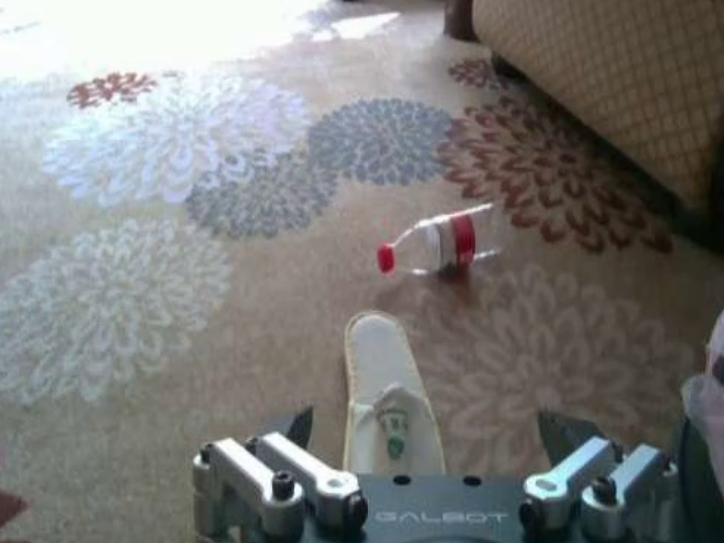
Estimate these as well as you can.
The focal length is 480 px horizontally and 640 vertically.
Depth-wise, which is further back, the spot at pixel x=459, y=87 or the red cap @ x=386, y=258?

the spot at pixel x=459, y=87

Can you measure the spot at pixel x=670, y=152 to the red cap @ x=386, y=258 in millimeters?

around 493 mm

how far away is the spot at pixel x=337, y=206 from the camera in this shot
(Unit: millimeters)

around 881 mm

